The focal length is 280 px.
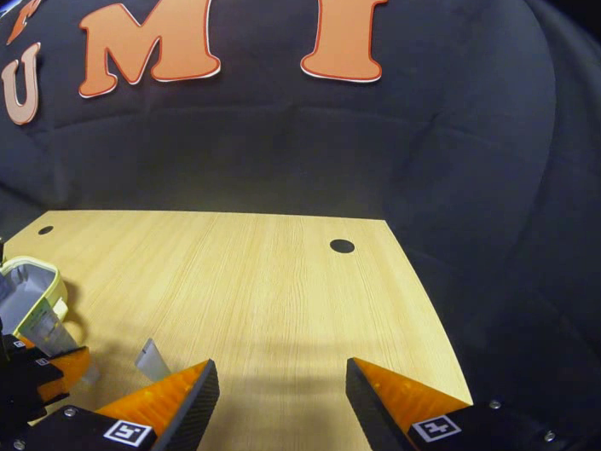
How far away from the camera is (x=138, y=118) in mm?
512

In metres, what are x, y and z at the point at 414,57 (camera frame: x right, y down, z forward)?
(0.247, -0.400, 0.434)

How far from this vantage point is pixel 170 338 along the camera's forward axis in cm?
33.3

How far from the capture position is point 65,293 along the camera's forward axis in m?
0.342

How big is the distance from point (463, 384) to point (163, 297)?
0.500 m

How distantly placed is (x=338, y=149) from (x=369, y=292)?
34.8cm

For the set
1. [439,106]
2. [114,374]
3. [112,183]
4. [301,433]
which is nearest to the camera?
[301,433]

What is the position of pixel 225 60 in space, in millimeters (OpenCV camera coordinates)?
(-138, -379, 446)

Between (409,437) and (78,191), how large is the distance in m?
0.920

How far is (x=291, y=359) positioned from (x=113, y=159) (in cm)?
66.5

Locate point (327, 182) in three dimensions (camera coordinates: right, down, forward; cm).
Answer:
(6.6, -11.5, 64.5)

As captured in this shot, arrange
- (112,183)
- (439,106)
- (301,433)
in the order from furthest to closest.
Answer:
(112,183), (439,106), (301,433)

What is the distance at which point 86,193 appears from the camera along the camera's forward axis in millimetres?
633

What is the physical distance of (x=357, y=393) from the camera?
0.390 feet

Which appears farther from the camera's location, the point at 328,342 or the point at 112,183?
the point at 112,183

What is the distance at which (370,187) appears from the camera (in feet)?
2.134

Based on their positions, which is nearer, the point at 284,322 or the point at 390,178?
the point at 284,322

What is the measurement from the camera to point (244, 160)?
603 millimetres

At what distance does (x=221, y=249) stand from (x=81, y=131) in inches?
20.65

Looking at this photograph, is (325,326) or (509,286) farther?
(509,286)

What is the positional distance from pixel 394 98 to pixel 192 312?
0.600 metres

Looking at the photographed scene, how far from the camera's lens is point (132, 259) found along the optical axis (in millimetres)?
495

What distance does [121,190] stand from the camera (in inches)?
25.13
